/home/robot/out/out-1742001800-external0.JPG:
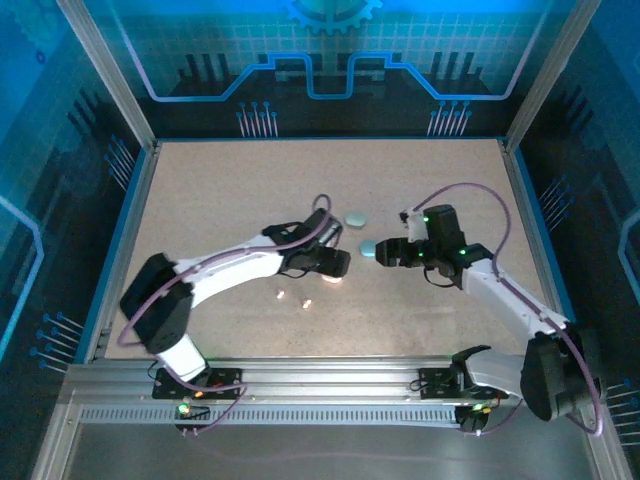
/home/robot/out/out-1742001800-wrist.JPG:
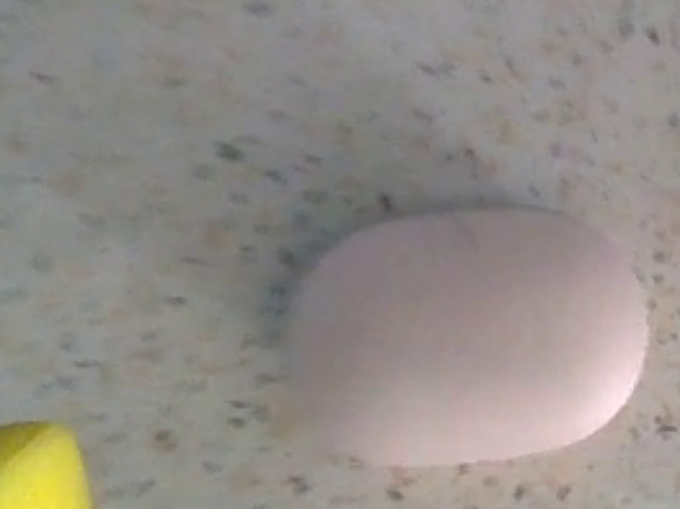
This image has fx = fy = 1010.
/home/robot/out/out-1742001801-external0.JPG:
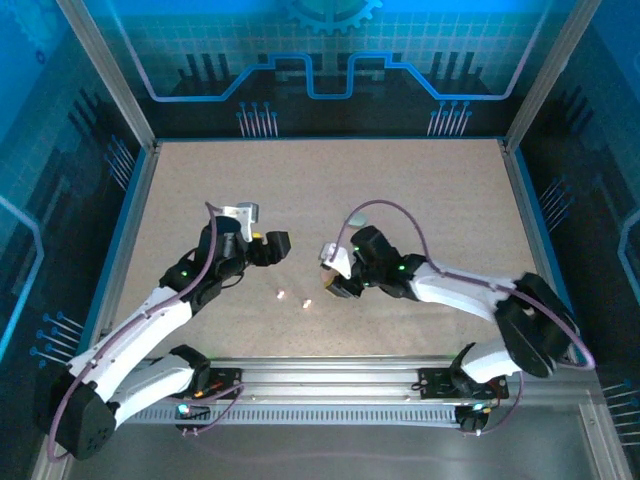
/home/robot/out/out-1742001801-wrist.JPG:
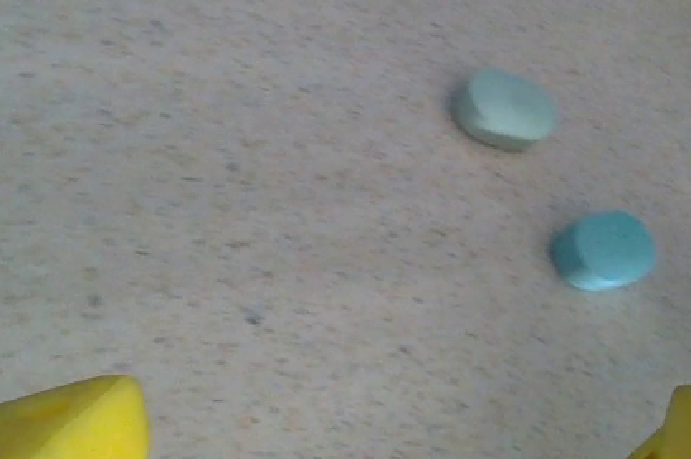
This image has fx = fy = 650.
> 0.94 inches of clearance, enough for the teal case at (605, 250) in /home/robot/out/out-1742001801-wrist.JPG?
no
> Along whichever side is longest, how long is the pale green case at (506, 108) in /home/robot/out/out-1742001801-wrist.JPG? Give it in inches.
The physical length of the pale green case at (506, 108) in /home/robot/out/out-1742001801-wrist.JPG comes to roughly 2.5 inches.
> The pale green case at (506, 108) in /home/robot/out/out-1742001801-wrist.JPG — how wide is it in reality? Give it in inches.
A grasp on the pale green case at (506, 108) in /home/robot/out/out-1742001801-wrist.JPG requires a jaw opening of about 1.7 inches.
